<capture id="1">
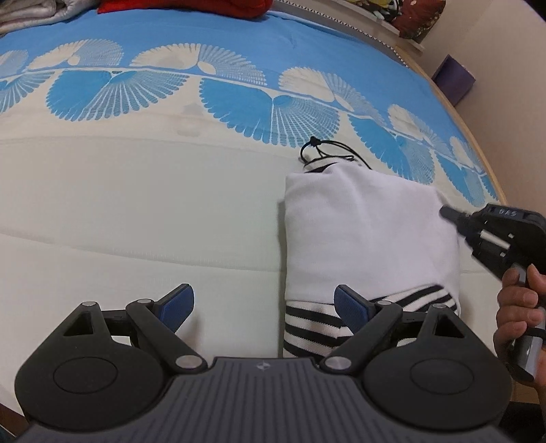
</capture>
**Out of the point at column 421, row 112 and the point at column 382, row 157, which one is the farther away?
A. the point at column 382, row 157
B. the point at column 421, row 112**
B

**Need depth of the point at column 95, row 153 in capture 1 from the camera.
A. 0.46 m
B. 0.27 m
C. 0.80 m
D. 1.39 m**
B

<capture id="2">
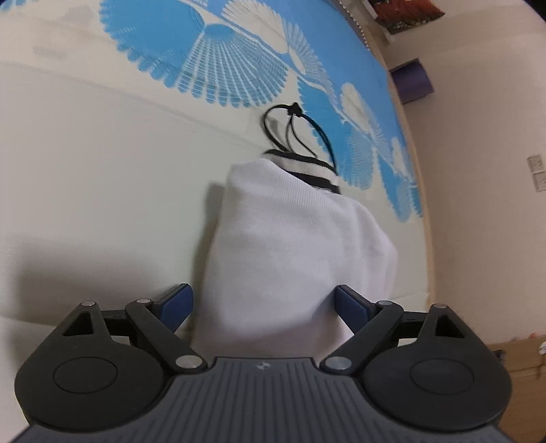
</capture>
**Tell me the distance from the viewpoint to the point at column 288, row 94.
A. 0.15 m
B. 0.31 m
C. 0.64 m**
B

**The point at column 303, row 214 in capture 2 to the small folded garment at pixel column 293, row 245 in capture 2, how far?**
0.02 m

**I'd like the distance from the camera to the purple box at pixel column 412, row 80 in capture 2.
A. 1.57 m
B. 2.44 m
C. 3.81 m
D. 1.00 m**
D

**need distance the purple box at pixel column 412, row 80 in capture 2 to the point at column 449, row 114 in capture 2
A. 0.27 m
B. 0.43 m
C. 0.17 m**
A

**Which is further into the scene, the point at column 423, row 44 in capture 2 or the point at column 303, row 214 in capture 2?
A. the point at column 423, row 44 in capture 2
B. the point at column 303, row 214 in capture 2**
A

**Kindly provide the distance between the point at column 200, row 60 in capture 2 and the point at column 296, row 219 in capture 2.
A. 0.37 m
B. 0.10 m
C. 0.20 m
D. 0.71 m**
C

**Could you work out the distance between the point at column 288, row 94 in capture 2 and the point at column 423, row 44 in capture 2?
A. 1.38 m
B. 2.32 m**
A

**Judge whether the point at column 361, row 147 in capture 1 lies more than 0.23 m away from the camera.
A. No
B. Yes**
B

